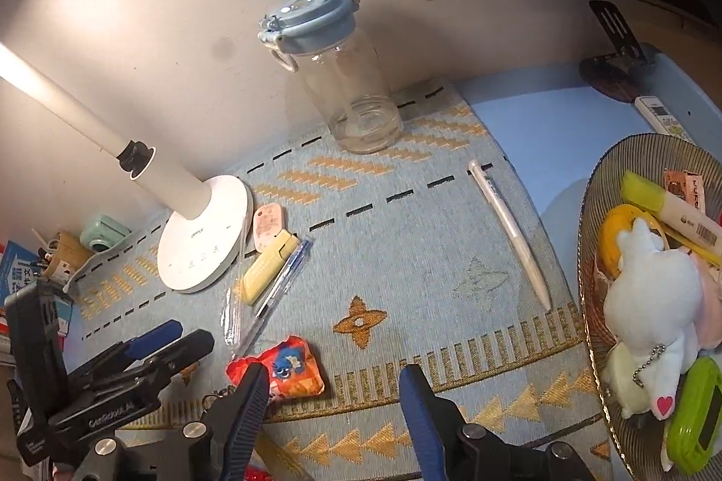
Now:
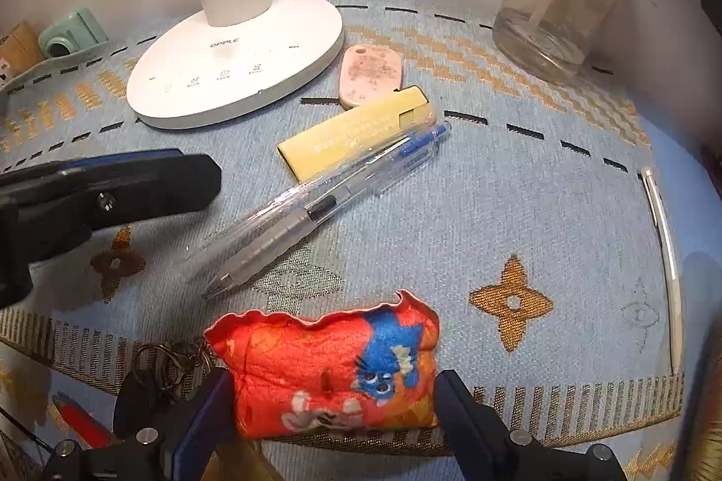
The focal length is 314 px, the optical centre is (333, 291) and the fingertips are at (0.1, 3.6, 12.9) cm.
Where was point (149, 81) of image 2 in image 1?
[169, 267]
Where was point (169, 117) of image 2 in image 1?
[188, 288]
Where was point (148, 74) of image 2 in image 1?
[166, 262]
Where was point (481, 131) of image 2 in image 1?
[330, 229]
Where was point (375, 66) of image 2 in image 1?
[267, 222]
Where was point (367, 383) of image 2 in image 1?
[278, 373]
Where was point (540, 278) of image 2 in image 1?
[375, 300]
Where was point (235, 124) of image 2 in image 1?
[219, 281]
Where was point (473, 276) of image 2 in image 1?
[334, 317]
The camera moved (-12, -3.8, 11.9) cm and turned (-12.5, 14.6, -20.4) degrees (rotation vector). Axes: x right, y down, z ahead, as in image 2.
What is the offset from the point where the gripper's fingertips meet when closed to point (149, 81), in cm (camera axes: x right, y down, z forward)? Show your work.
Same point in image 1: (169, 267)
Lens distortion: too large to triangulate
Depth by eye ≈ 14.6 cm
Right of the camera ≈ -12.2 cm
Down from the camera ≈ -14.0 cm
Offset = (right, down, depth) - fingertips = (-12.2, -14.0, 14.6) - (0.1, 3.6, 12.9) = (-12.3, -17.6, 1.7) cm
Between the fingers? no
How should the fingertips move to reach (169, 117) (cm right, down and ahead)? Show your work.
Same point in image 1: (188, 288)
Lens distortion: too large to triangulate
Depth by eye ≈ 13.7 cm
Right of the camera ≈ -9.1 cm
Down from the camera ≈ -9.6 cm
Offset = (right, down, depth) - fingertips = (-9.1, -9.6, 13.7) - (0.1, 3.6, 12.9) = (-9.2, -13.2, 0.8) cm
Between the fingers? no
